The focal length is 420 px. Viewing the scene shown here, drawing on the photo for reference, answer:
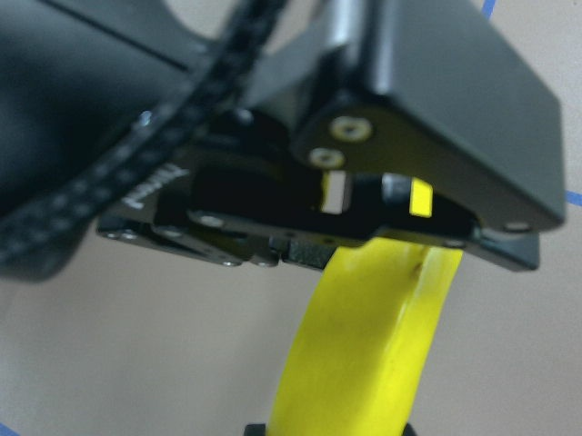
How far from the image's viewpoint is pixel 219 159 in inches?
3.64

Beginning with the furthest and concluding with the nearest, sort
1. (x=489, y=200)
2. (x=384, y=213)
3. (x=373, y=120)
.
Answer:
(x=384, y=213) → (x=489, y=200) → (x=373, y=120)

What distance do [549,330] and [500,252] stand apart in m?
0.275

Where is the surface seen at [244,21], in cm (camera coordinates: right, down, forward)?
(-0.7, -2.8, 6.0)

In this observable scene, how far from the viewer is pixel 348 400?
0.411 feet

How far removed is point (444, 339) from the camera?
349mm

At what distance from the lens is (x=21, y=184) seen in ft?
0.227

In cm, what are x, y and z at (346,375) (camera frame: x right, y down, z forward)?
(1.7, 4.9, 12.9)

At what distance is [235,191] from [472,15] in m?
0.063

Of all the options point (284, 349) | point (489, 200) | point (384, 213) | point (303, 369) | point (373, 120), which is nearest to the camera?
point (373, 120)

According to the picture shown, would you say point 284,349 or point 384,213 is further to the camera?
point 284,349

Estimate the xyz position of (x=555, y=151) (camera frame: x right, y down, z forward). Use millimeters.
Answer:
(57, -14, 91)

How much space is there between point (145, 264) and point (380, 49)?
398mm

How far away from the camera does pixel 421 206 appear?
118 mm

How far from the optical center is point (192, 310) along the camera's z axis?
39.8 centimetres

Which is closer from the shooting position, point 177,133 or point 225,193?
point 177,133

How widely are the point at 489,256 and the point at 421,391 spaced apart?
0.264 m

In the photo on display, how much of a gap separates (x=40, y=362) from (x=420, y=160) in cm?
46.6

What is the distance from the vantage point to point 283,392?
0.463 feet

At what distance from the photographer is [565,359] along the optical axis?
0.328 metres

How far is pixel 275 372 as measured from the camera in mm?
370

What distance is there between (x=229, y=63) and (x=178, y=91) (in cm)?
1.0

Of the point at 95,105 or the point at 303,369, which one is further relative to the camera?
the point at 303,369
